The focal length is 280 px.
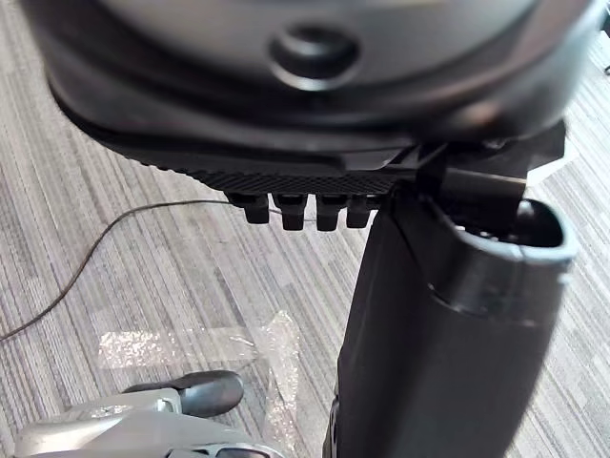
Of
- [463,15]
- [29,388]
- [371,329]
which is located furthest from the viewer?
[29,388]

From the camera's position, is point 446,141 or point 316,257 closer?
point 446,141

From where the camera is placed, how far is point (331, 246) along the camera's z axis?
2.166 feet

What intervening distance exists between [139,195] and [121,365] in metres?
0.330

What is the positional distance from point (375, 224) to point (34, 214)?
28.66 inches

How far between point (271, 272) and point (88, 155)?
450 mm

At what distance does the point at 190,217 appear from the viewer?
598 mm

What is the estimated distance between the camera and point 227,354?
1.813ft

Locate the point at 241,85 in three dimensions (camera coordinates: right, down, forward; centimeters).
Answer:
(-1.0, -2.2, 3.9)

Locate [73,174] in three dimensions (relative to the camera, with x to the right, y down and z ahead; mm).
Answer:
(-493, -143, 569)

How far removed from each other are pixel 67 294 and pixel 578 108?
5.612ft

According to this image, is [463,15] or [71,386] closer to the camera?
[463,15]

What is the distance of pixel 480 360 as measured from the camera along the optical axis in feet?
0.147

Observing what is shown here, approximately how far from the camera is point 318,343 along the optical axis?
0.600 meters

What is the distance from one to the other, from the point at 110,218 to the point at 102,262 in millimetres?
89

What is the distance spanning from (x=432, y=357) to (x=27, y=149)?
822 millimetres

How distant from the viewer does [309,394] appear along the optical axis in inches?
22.52

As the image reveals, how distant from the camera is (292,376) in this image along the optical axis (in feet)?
1.876

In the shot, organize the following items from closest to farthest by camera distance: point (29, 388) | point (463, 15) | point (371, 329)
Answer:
point (463, 15), point (371, 329), point (29, 388)

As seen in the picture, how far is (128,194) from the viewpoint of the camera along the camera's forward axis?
0.582 m

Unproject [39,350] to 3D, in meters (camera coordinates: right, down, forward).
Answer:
(-0.485, 0.184, 0.484)

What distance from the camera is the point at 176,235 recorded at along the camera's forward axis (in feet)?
1.915

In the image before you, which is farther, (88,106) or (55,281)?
(55,281)
